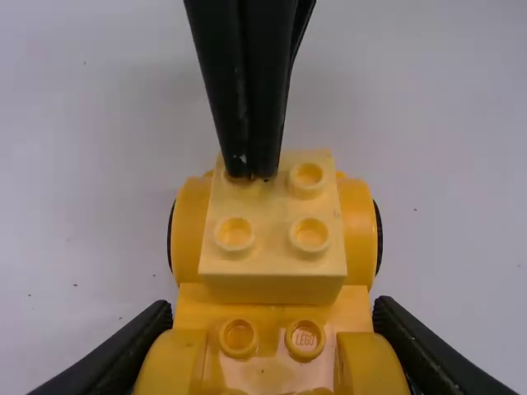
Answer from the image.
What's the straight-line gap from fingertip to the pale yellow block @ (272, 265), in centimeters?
3.5 cm
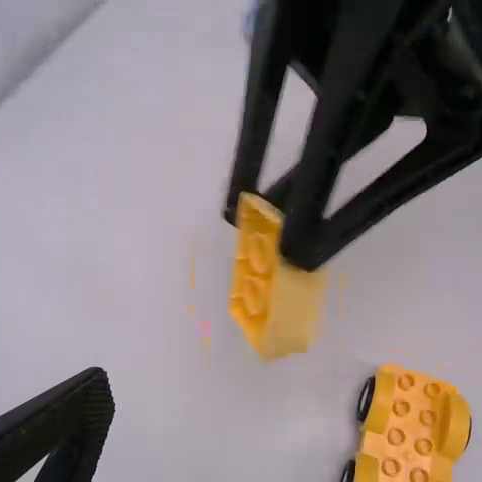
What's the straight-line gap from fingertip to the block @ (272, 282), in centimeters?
3.3 cm
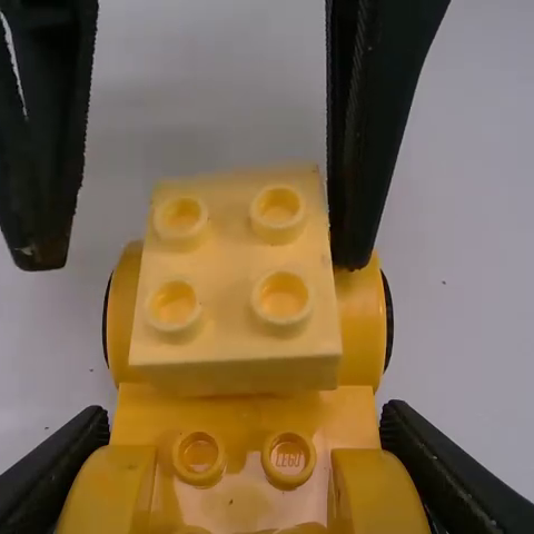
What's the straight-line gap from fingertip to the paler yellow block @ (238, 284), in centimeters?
4.1 cm
